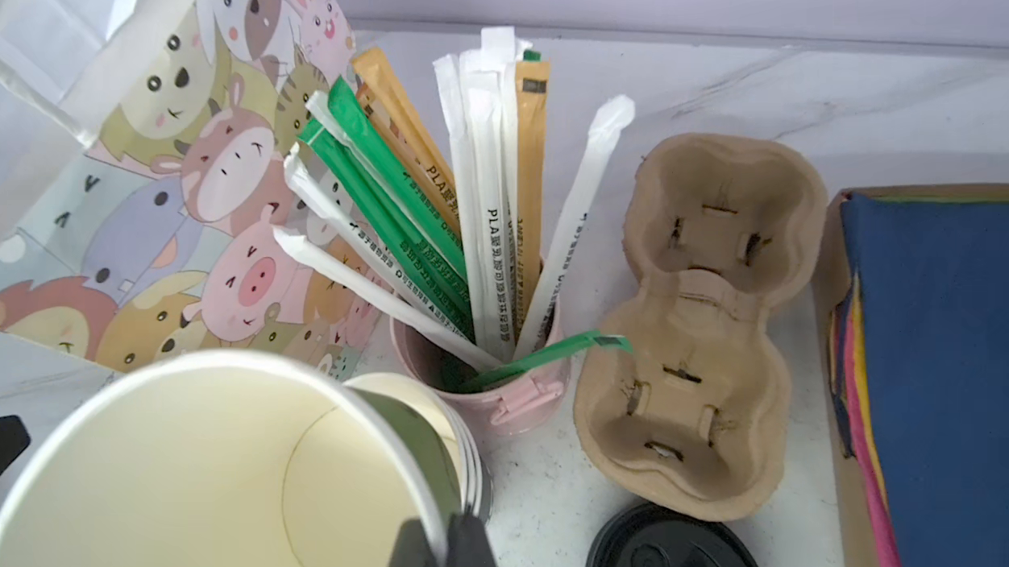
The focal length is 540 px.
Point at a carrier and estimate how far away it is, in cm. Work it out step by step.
Pixel: (690, 304)
Endpoints: (668, 507), (728, 136)
Span in pixels = sqrt((728 - 668)^2 + (507 - 136)^2) = 376 px
Actual span ≈ 21.5 cm
Distance from the camera = focal length * actual span / span in pixels = 540 * 21.5 / 376 = 30.9 cm
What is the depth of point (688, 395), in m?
0.341
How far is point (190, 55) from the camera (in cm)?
21.7
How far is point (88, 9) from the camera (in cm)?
30.0
